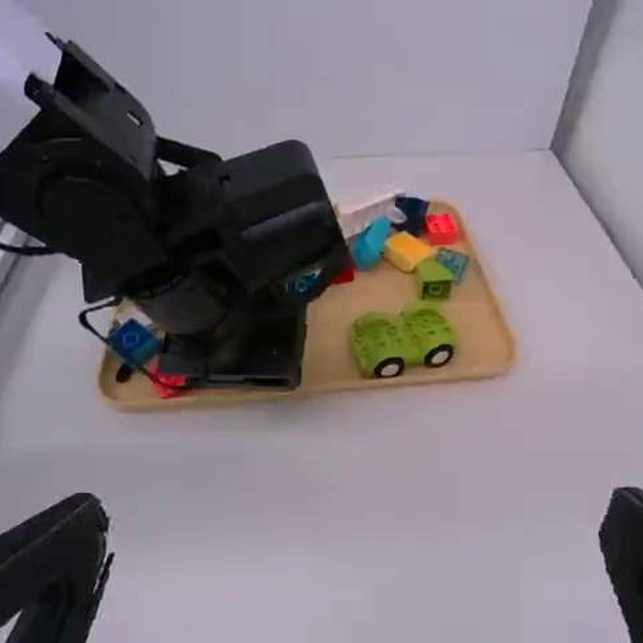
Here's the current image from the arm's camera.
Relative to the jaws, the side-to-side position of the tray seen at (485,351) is 122 mm to the right.
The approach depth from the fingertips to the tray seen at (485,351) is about 369 mm.
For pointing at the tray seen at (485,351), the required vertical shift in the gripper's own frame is down.
